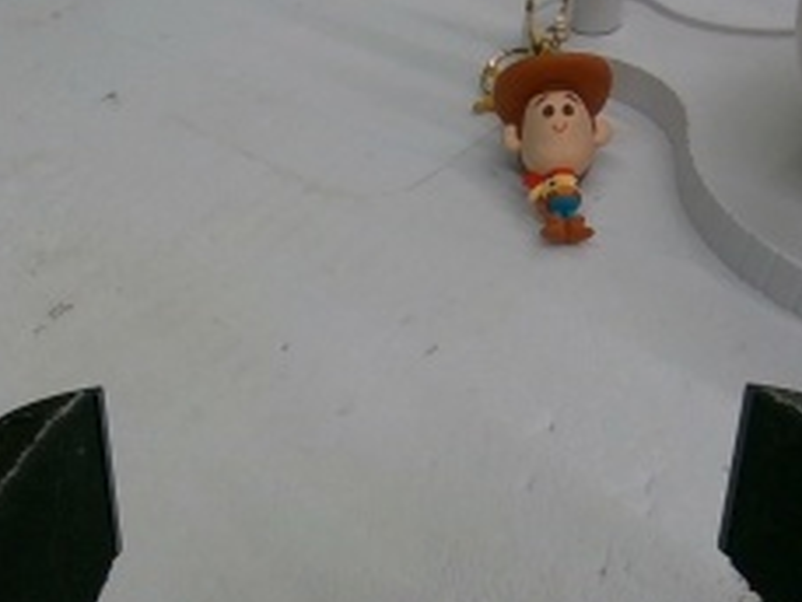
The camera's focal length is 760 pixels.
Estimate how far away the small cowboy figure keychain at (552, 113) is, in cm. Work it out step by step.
True size ≈ 4.2 cm
Endpoints: (501, 140), (610, 84)
Size in pixels = √((610 - 501)² + (140 - 84)²) = 123 px
Depth = focal length × true size / size in pixels = 760 × 4.2 / 123 = 26.0 cm
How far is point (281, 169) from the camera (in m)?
0.290
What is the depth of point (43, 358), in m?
0.240
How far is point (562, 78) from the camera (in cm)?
25.8
